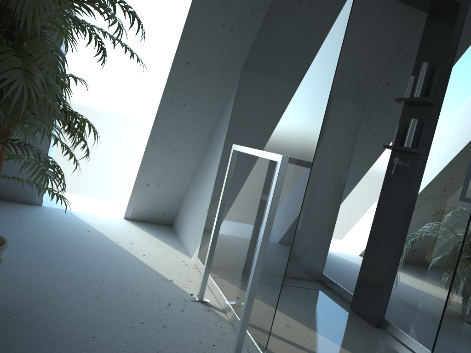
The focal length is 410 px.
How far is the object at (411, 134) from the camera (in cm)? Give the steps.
Edges: (414, 118), (407, 147)
Physical span ≈ 17.7 cm
Span in the image = √((414 - 407)² + (147 - 118)²) = 30 px
Distance from the camera = focal length · physical span / span in the image = 410 · 17.7 / 30 = 241.9 cm
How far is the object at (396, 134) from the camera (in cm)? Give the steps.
Edges: (398, 123), (394, 145)
Physical span ≈ 14.3 cm
Span in the image = √((398 - 394)² + (145 - 123)²) = 22 px
Distance from the camera = focal length · physical span / span in the image = 410 · 14.3 / 22 = 266.5 cm
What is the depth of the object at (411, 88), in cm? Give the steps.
Edges: (413, 75), (408, 97)
Physical span ≈ 13.9 cm
Span in the image = √((413 - 408)² + (97 - 75)²) = 23 px
Distance from the camera = focal length · physical span / span in the image = 410 · 13.9 / 23 = 247.8 cm
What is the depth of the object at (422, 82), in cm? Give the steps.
Edges: (426, 62), (416, 97)
Physical span ≈ 21.6 cm
Span in the image = √((426 - 416)² + (97 - 62)²) = 36 px
Distance from the camera = focal length · physical span / span in the image = 410 · 21.6 / 36 = 246.0 cm
